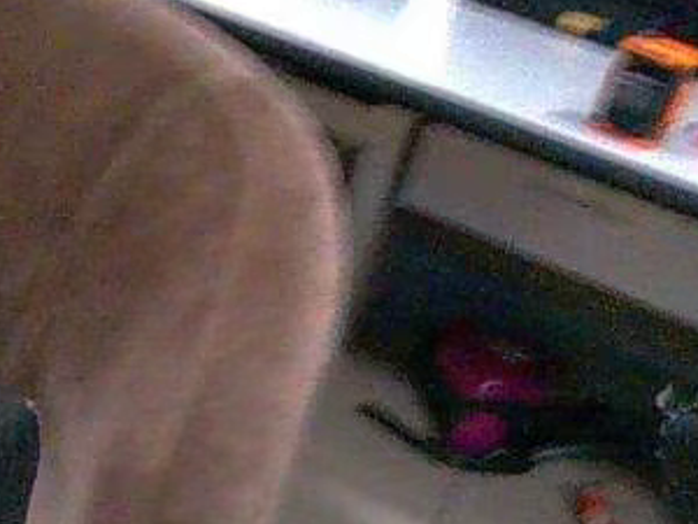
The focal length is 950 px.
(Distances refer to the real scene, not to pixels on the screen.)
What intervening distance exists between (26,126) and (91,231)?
116 mm

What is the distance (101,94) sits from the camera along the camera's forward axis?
765mm

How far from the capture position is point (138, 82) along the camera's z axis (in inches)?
30.01

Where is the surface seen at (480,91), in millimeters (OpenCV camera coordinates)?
(116, -149, 870)

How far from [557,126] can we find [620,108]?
0.234 feet

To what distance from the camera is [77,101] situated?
76.7cm

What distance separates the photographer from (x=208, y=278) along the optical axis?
0.616 metres

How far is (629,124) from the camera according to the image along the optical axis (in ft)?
2.844

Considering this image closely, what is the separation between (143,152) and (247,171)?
0.331 ft

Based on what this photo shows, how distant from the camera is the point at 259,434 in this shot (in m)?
0.562

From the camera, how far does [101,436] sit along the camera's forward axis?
0.608 m

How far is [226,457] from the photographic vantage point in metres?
0.556

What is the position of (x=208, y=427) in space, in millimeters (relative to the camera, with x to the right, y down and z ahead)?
(-85, 100, 562)

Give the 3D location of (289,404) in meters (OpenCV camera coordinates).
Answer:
(-0.037, 0.088, 0.576)

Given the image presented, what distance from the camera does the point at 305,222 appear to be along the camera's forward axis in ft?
2.165

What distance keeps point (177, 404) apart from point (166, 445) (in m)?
0.026
